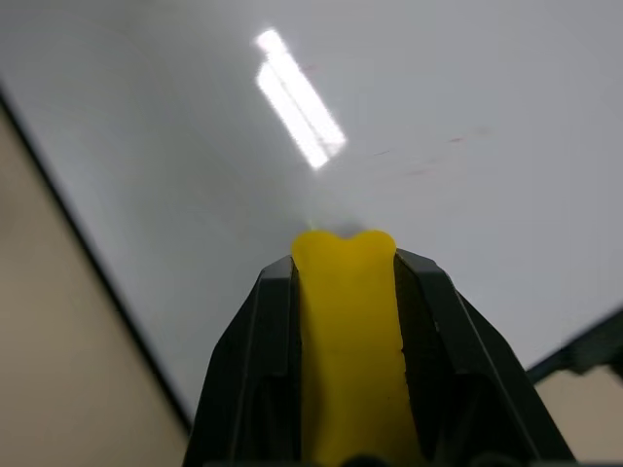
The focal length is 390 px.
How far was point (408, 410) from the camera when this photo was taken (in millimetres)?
78

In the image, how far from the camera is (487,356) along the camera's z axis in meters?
0.064

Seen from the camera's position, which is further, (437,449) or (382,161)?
(382,161)

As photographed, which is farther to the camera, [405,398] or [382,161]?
[382,161]

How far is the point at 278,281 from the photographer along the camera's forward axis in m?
0.083

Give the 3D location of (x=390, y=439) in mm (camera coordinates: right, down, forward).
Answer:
(17, 41, 76)

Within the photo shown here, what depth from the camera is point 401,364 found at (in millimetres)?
82

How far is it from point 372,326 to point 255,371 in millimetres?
32

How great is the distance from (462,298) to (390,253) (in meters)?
0.022

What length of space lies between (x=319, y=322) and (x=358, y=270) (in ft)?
0.049

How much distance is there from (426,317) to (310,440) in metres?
0.034

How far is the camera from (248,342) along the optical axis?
0.221 ft

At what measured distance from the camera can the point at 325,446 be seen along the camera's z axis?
77mm

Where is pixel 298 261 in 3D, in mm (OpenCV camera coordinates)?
(-2, 7, 93)

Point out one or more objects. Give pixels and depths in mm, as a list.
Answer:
- eraser (345, 320): 86 mm

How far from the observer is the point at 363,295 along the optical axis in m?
0.087

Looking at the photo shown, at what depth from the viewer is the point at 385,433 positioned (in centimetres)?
7.7

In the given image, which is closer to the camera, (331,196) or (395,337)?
(395,337)
